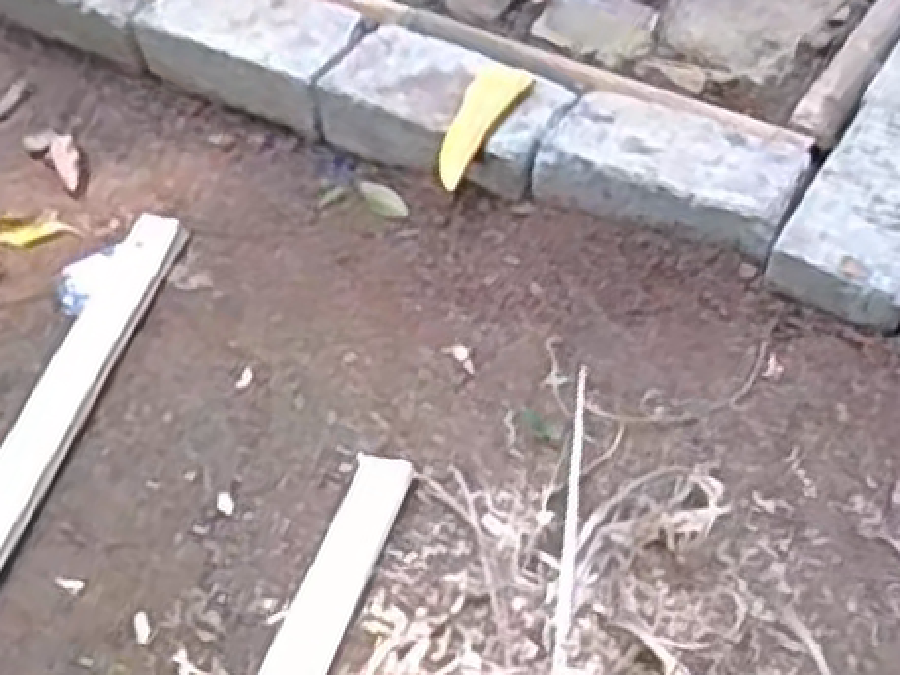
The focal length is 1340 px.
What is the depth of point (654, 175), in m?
1.06
